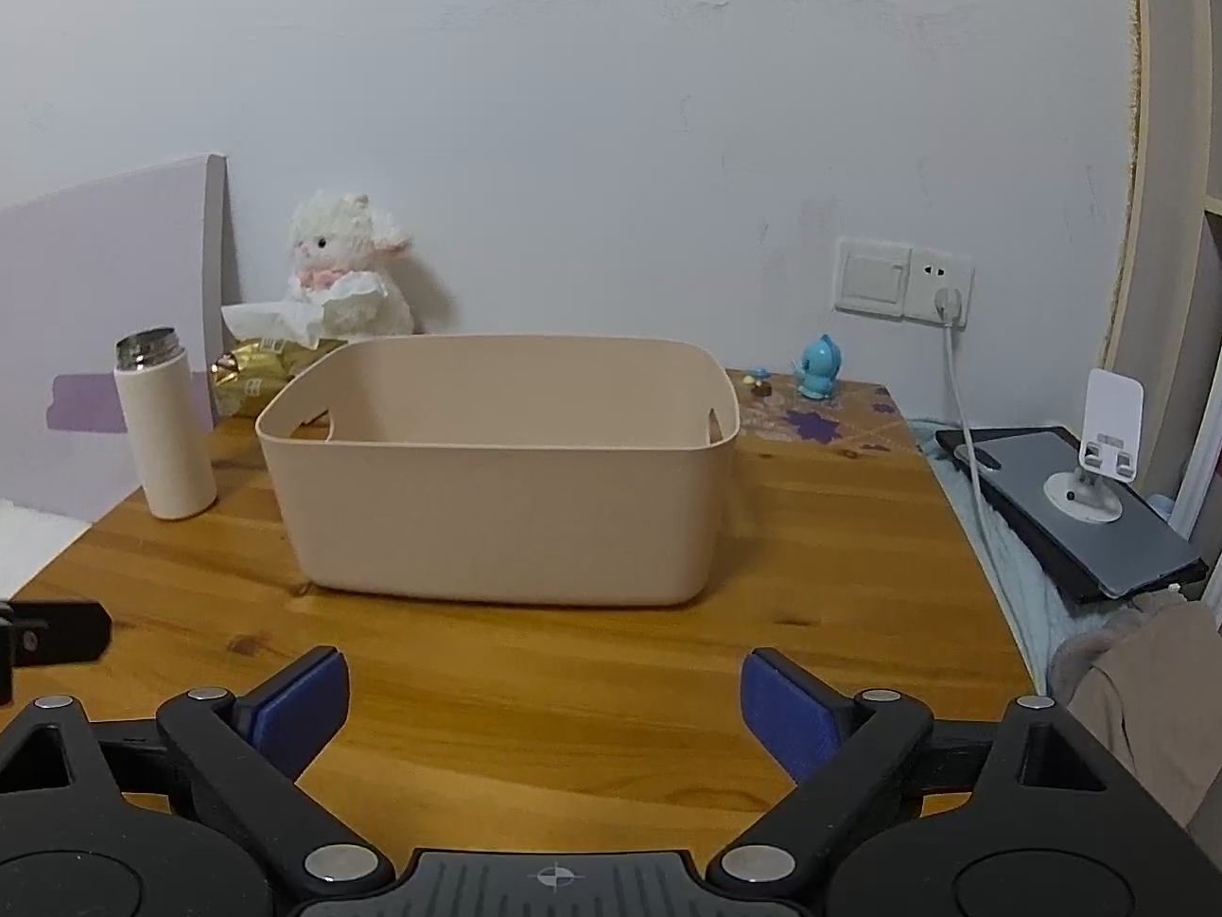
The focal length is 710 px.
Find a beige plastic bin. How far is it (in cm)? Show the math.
Location: (493, 467)
Edges: (266, 460), (728, 475)
Size in the image = sqrt((728 - 266)^2 + (475 - 460)^2) = 462 px
Physical size: about 26.7 cm
Depth = focal length * physical size / size in the image = 710 * 26.7 / 462 = 41.0 cm
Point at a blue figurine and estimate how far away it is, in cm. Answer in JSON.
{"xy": [819, 365], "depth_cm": 72.2}
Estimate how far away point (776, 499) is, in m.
0.556
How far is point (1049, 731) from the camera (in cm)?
7.4
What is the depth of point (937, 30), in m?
0.576
